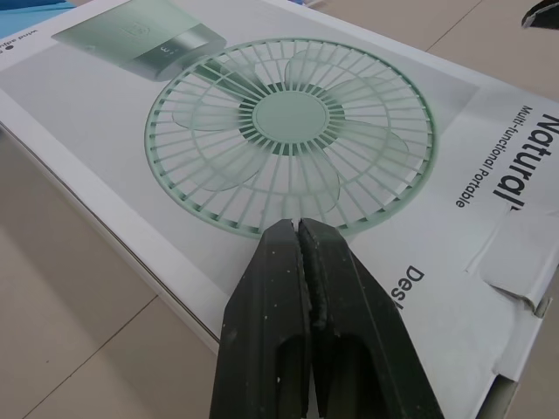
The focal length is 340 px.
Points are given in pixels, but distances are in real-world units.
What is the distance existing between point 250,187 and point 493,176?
0.272ft

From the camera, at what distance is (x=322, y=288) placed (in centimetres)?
6.7

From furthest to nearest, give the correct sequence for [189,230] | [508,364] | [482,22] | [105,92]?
[482,22]
[105,92]
[189,230]
[508,364]

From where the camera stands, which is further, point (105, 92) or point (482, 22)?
point (482, 22)

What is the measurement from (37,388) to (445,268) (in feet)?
0.596

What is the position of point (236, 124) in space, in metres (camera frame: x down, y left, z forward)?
(-0.033, 0.017, 0.135)

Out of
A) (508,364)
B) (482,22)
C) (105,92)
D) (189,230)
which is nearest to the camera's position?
(508,364)

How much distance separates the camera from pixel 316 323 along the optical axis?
0.064m

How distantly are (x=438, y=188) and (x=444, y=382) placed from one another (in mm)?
60

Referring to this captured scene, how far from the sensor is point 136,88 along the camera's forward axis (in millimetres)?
149

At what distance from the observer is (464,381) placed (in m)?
0.081

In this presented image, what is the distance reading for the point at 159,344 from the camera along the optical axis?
0.165 metres

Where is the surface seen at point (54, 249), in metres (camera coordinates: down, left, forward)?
(0.024, 0.131, 0.197)

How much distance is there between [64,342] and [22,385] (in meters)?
0.023

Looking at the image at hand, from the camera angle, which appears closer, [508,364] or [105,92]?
[508,364]

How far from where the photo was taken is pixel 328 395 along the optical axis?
65mm

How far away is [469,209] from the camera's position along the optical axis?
4.28 inches

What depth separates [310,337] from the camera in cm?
6.0

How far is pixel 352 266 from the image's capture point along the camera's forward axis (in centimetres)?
7.5

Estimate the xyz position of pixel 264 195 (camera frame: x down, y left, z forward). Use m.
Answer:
(-0.004, 0.005, 0.116)

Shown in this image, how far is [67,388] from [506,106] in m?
0.226

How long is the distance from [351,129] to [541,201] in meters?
0.067

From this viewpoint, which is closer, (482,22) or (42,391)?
(42,391)
